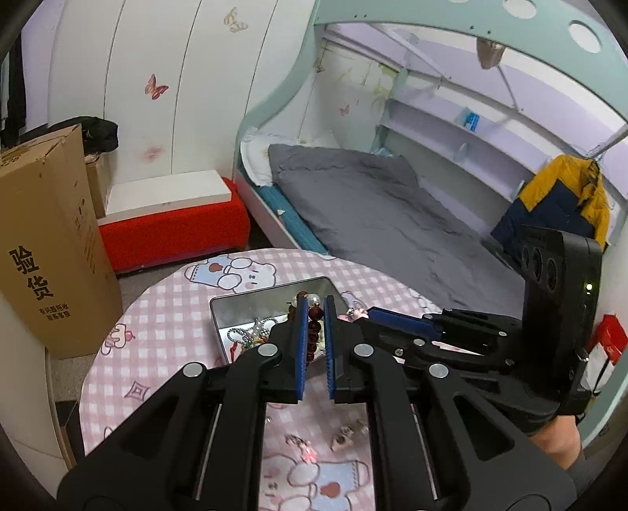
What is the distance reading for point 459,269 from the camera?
2.817ft

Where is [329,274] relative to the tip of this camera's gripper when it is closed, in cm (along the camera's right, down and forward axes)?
(2.2, 1.7, 26.2)

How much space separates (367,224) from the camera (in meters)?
0.97

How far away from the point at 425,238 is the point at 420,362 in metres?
0.97

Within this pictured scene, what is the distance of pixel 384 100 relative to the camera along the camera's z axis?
1635 millimetres

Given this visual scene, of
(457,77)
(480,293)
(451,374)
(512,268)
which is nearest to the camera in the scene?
(451,374)

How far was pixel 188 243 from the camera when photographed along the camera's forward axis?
3.476 ft

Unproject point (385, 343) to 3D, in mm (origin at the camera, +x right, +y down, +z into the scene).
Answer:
(42, 61, 135)

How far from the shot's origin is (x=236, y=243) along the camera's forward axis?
125.3 centimetres

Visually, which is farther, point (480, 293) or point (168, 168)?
point (168, 168)

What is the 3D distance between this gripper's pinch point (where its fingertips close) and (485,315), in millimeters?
145

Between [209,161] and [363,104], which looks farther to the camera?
[363,104]

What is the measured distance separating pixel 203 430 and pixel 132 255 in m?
1.16

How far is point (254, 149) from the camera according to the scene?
48.15 inches

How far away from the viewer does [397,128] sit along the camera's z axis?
5.453 feet

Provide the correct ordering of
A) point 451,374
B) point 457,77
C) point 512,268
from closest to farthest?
point 451,374 < point 512,268 < point 457,77

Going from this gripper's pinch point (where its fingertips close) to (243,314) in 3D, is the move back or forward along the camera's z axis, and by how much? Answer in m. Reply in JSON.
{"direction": "forward", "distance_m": 0.132}

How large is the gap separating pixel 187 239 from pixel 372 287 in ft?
3.15

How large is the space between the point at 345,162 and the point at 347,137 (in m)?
0.49

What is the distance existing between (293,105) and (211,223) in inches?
32.94

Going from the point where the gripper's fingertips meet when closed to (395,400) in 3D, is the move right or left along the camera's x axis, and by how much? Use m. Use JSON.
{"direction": "right", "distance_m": 0.022}

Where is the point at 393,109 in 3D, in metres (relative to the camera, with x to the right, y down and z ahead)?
(0.624, -1.069, 1.683)

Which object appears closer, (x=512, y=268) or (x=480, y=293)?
(x=480, y=293)

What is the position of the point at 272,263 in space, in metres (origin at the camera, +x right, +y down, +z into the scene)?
(-0.067, 0.032, 0.370)

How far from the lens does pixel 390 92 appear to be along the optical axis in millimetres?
1603

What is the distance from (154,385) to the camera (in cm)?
18.0

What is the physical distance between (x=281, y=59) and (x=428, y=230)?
118.9 cm
